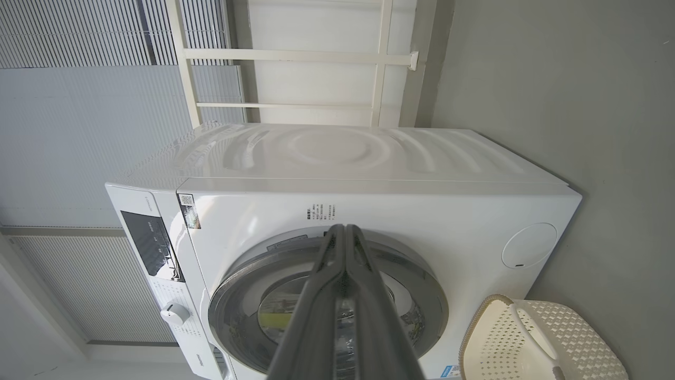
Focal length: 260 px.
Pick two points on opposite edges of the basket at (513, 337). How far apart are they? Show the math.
Physical size: about 22.9 cm
Endpoints: (464, 337), (599, 337)
Size in the image = 599 - 464 = 135 px
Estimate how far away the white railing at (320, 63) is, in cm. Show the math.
Physical size: about 85.0 cm
Endpoints: (177, 63), (416, 63)
Size in the image = 416 - 177 = 239 px
Depth = focal length * physical size / size in the image = 260 * 85.0 / 239 = 92.5 cm
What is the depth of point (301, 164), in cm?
45.8
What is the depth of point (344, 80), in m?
1.02
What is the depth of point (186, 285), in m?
0.47
